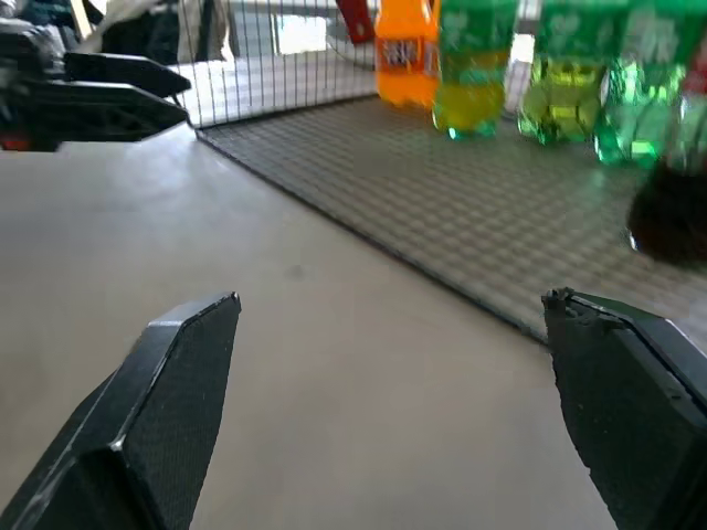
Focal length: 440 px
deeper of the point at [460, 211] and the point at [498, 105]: the point at [498, 105]
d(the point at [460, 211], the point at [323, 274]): 4 inches
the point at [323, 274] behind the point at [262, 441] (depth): 3 inches
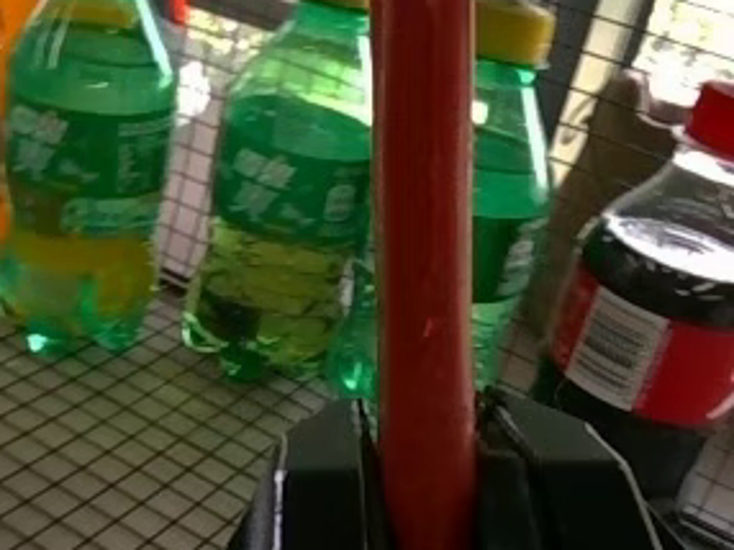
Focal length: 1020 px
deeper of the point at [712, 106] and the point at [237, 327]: the point at [237, 327]
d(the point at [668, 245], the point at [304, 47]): 5 inches
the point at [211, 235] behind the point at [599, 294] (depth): 3 inches
